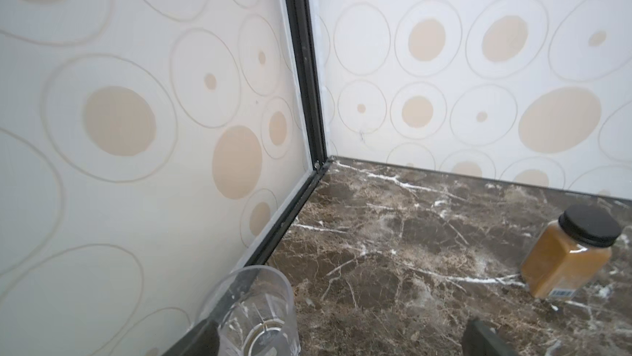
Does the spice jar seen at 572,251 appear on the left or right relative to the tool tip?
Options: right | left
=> right
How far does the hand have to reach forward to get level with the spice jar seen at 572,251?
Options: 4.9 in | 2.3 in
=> 4.9 in
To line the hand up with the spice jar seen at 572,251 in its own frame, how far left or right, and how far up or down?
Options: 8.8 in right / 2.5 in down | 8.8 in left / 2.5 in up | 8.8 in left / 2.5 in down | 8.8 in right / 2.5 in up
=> 8.8 in right / 2.5 in down
